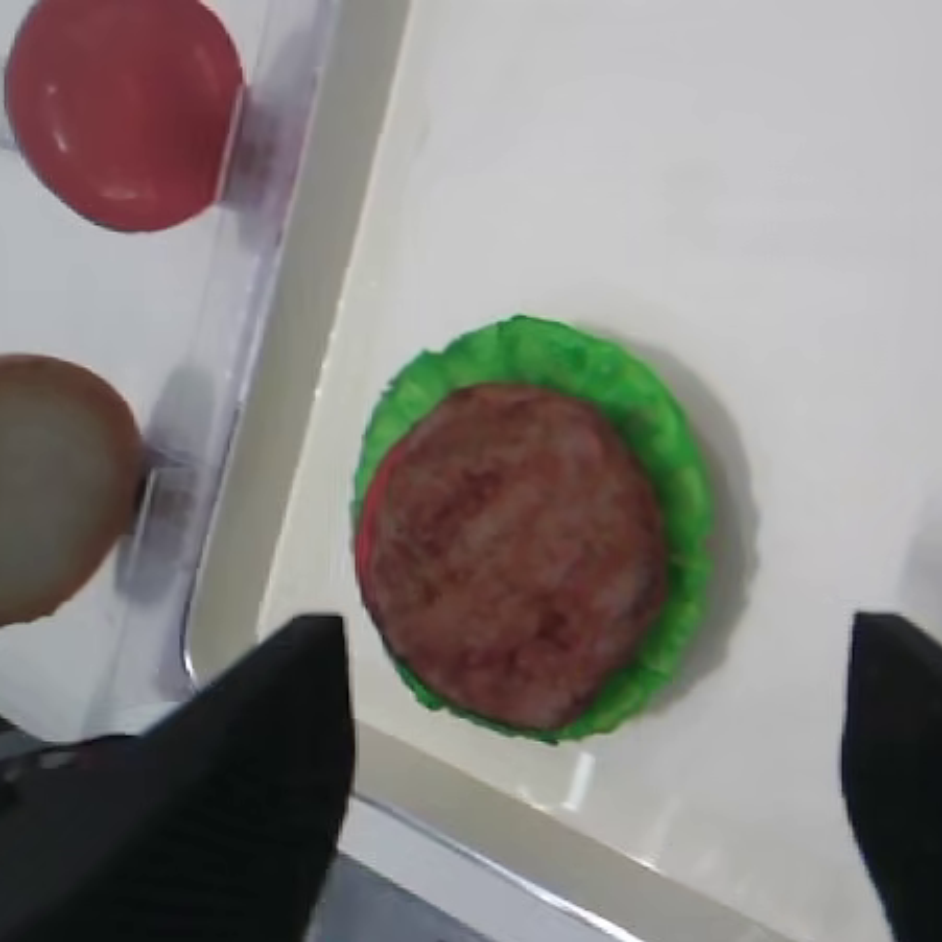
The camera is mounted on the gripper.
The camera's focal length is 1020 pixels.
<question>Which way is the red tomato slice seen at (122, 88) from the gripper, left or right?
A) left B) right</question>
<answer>A)</answer>
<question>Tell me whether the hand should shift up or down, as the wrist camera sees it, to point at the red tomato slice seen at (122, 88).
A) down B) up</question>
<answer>B)</answer>
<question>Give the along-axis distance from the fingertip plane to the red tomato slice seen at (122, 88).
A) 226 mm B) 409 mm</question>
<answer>A)</answer>
